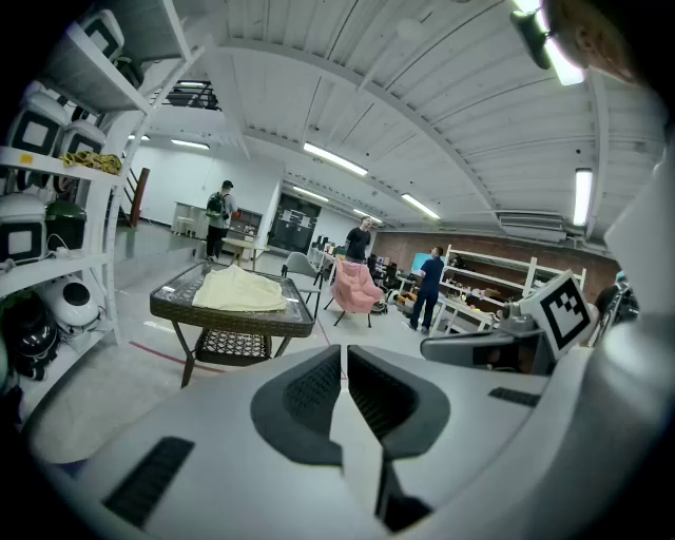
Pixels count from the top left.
Is the distance from the camera to the surface at <413, 365> smaller than the distance from the camera to the surface at <465, 244>?
[A] No [B] Yes
B
From where this photo was taken, how far away is the surface at <345, 226>?
[A] 3.2 metres [B] 5.8 metres
B
which is deeper the surface at <289, 269> or the surface at <206, 236>
[A] the surface at <289, 269> [B] the surface at <206, 236>
B
Compute the depth of the surface at <328, 199> in camera coordinates.
[A] 1.6 metres [B] 5.2 metres [C] 0.9 metres [D] 2.9 metres
B
Between the surface at <206, 236> and the surface at <465, 244>, what's the distance?
[A] 6.8 metres [B] 10.4 metres [C] 15.8 metres [D] 24.2 metres
A
